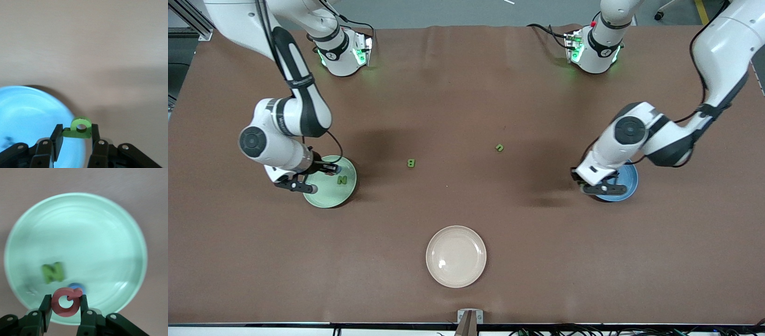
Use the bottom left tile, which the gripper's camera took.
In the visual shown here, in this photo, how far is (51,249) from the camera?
0.20 m

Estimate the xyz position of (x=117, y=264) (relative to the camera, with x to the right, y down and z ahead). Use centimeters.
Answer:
(5.2, 1.9, 21.6)

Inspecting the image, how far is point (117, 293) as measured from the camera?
0.725 ft

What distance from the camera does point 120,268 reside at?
21.7 centimetres

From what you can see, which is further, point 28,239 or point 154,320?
point 154,320

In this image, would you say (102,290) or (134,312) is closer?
(102,290)

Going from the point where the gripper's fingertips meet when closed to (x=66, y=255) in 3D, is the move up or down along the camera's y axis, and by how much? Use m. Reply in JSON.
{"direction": "up", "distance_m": 0.055}

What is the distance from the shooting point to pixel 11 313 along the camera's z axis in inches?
9.24

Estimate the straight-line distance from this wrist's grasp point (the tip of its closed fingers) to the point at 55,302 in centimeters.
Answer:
1.9

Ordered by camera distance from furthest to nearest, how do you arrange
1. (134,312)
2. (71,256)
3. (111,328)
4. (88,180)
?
1. (134,312)
2. (71,256)
3. (88,180)
4. (111,328)

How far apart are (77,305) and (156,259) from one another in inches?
5.90

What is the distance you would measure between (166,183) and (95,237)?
12.0 centimetres

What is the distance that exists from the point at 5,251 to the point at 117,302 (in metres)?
0.20

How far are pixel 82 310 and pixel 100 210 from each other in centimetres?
13.1

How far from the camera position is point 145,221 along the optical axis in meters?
0.20

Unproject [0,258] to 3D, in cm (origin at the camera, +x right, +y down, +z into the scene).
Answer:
(-13.3, 1.0, 20.7)

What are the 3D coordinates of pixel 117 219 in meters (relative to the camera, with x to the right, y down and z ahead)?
(0.046, -0.044, 0.190)

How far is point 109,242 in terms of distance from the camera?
0.21 m

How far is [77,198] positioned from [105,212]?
0.139ft

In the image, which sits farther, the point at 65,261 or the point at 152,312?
the point at 152,312

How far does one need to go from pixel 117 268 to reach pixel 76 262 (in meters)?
0.07

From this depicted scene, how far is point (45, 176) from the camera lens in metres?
0.18

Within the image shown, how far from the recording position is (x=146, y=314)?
249 mm

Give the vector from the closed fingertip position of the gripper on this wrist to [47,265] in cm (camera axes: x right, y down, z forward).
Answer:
(-3.4, -3.9, 4.7)

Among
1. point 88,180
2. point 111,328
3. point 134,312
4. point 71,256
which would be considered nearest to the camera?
point 111,328

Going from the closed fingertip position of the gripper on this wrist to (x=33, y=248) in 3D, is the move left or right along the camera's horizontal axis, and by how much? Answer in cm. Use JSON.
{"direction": "left", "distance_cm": 5.5}

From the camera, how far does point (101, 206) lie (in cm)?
18.1
